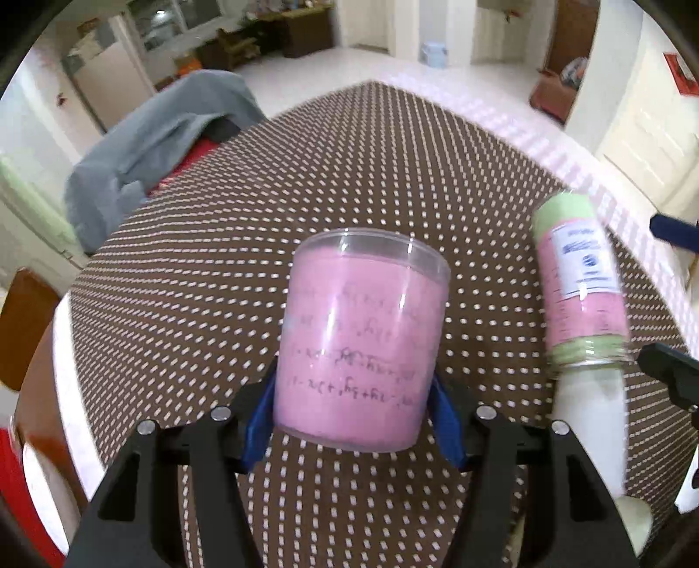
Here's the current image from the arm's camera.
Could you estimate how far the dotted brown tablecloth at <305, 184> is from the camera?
0.260 m
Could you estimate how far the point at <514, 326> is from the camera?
0.181 m
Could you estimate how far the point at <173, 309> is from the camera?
0.215 m
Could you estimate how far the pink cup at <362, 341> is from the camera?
0.078 m
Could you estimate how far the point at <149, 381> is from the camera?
0.188 m
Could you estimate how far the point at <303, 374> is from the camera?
0.079 m
